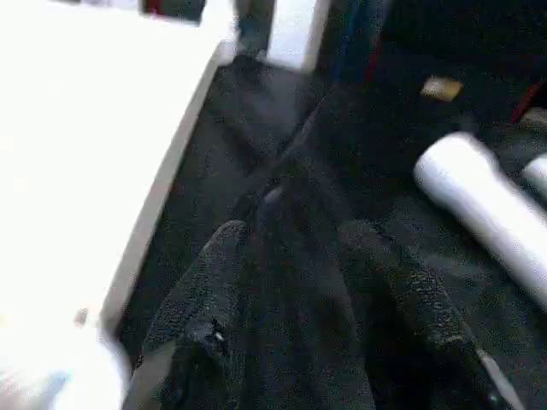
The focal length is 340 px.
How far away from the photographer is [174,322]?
0.066m

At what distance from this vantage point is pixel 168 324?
0.066 metres

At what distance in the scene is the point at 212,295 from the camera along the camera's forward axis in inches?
2.88

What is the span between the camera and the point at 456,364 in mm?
62

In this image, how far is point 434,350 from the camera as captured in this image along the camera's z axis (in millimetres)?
66

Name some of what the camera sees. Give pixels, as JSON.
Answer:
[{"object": "loose leg", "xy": [486, 206]}]

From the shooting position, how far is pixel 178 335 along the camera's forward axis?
6.3cm

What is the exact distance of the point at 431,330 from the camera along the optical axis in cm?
6.8

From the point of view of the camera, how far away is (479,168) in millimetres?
306
